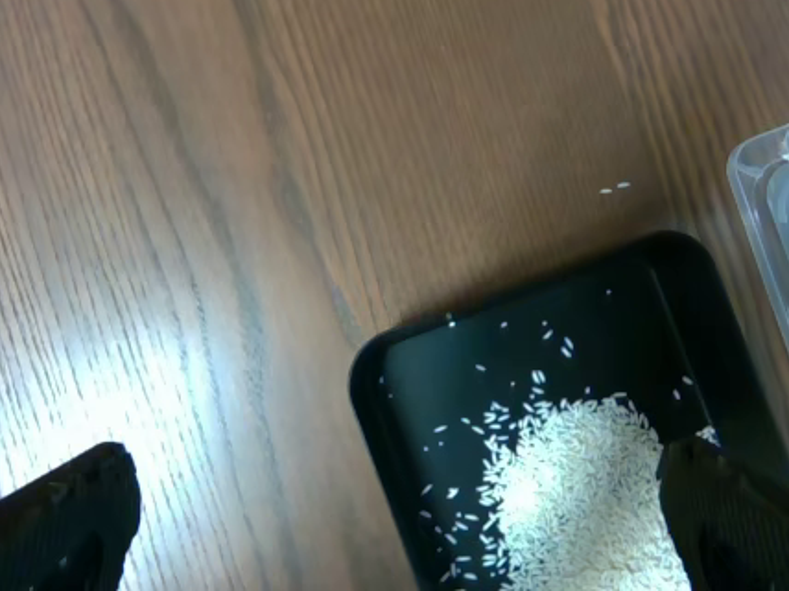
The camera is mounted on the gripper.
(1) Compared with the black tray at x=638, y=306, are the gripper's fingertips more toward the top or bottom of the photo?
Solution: Bottom
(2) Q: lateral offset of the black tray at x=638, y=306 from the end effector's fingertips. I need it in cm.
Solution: Right: 13.2 centimeters
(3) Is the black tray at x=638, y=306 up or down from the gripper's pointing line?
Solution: Down
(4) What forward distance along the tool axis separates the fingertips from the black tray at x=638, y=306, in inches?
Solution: 8.2 inches
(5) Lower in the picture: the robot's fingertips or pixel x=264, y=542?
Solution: Pixel x=264, y=542
